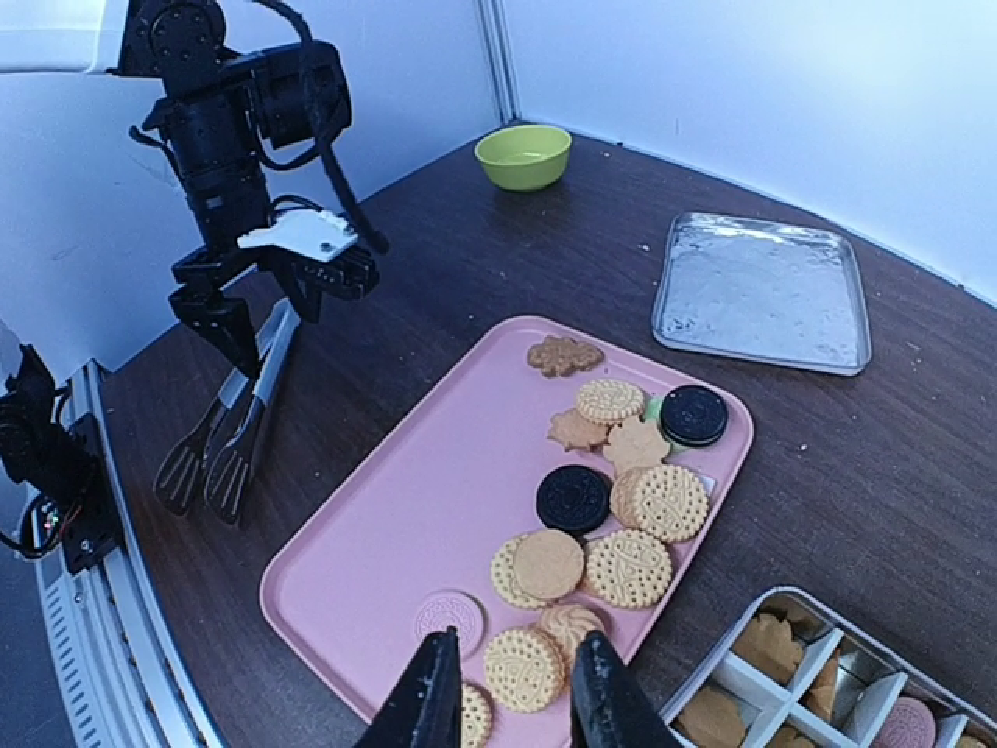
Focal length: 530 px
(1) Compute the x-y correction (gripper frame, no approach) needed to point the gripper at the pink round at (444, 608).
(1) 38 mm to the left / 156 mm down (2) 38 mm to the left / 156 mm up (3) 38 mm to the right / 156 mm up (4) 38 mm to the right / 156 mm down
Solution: 1
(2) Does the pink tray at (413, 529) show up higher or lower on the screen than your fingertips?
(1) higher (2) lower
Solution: 1
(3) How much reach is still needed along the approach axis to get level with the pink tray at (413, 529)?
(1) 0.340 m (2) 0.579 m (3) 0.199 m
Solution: 3
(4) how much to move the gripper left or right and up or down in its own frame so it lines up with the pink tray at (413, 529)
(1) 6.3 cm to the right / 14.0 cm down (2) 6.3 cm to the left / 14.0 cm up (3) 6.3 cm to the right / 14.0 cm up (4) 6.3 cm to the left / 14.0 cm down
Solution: 4
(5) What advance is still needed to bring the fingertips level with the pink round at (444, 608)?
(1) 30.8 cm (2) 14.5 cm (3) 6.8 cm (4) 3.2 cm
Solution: 2
